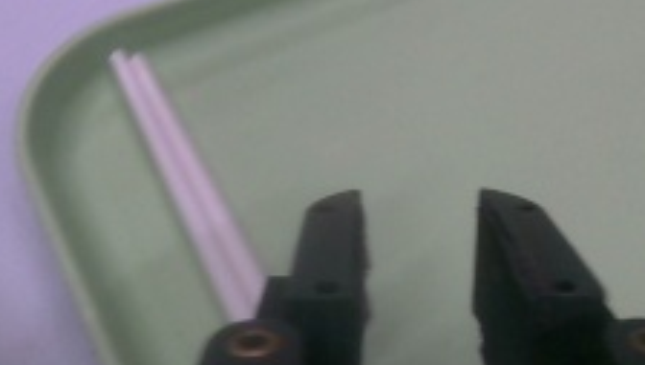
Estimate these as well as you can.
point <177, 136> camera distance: 15 cm
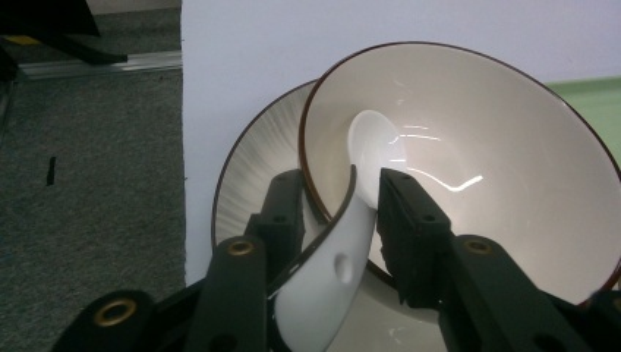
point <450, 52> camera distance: 15 cm
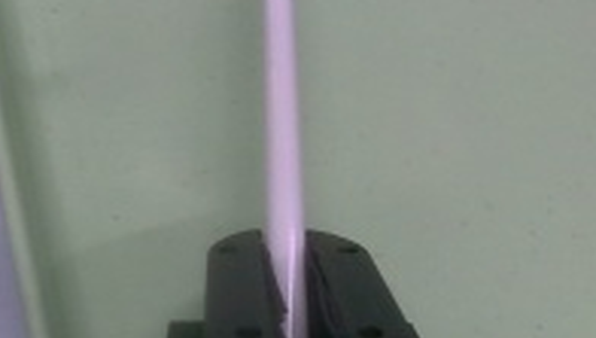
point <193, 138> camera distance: 12 cm
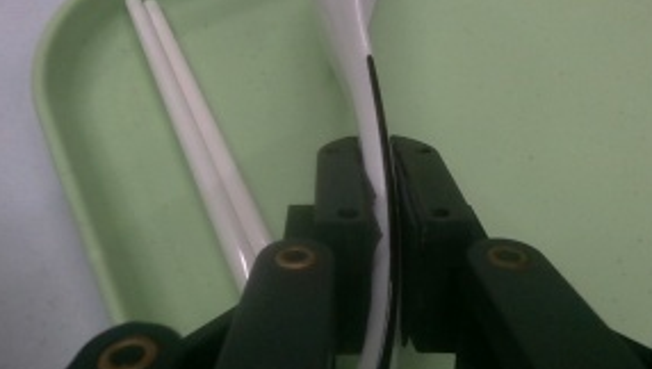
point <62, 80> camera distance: 11 cm
